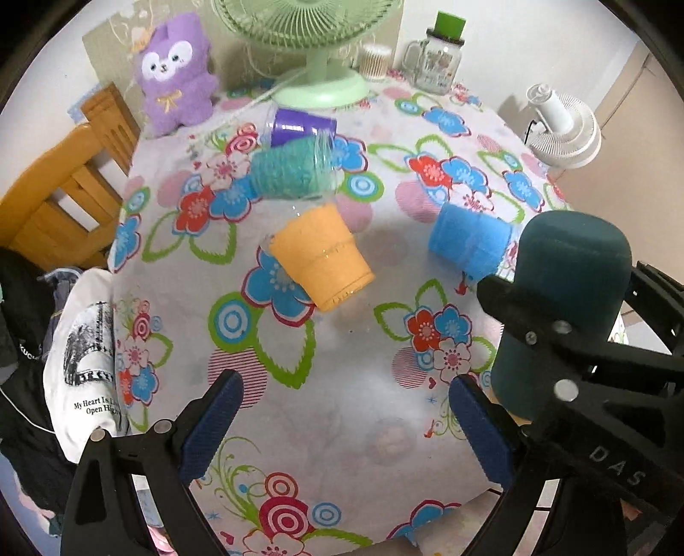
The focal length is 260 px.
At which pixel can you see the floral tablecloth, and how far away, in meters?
[342,385], 0.216 meters

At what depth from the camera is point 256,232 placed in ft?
0.842

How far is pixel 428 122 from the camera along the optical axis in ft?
1.112

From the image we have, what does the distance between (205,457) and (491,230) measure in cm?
24.9

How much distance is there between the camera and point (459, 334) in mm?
236

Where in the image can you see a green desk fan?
(319,56)

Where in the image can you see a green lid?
(449, 25)

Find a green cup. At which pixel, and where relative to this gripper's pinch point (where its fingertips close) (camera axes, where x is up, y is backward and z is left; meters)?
(291, 171), offset (0.153, -0.092, 0.049)

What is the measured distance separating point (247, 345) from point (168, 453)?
0.561ft

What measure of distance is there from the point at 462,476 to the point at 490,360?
121 millimetres

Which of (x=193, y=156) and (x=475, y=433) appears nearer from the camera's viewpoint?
(x=475, y=433)

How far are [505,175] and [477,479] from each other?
1.322ft

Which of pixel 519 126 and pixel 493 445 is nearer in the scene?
pixel 493 445

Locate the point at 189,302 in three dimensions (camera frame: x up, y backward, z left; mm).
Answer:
(-4, -229, 154)

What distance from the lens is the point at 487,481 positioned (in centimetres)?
18.9

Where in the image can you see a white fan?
[560,128]

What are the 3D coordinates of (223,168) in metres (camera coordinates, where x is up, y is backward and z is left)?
(0.168, -0.284, 0.156)

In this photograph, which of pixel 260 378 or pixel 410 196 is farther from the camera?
pixel 410 196

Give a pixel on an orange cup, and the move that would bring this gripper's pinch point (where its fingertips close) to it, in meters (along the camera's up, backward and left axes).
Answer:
(321,263), offset (0.060, -0.059, 0.017)

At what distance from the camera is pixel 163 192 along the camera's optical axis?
27.0 centimetres

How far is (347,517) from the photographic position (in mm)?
176

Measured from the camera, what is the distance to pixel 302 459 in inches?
7.63

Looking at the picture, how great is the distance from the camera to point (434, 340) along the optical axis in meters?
0.233
